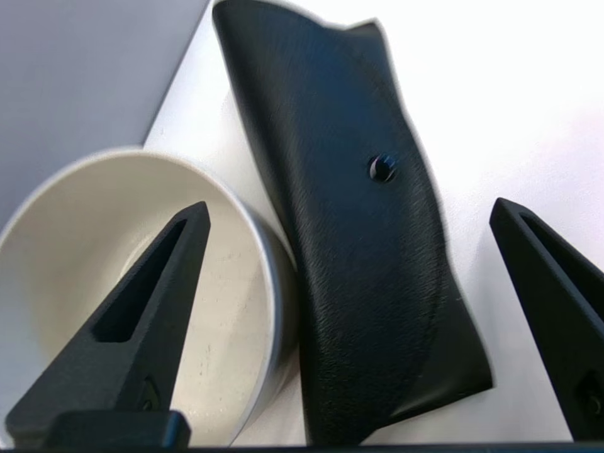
Q: What is the depth value of the white bowl located at x=72, y=251?
A: 6.9 inches
Q: How much distance lies between the surface at x=438, y=421 and the white bowl located at x=72, y=251, point to point?
A: 6.5 inches
Q: For my depth test, please say which of the surface at x=447, y=171 and the surface at x=568, y=362 is the farther object.
A: the surface at x=447, y=171
Q: camera to the surface at x=30, y=89 distance pls
A: 6.4 inches
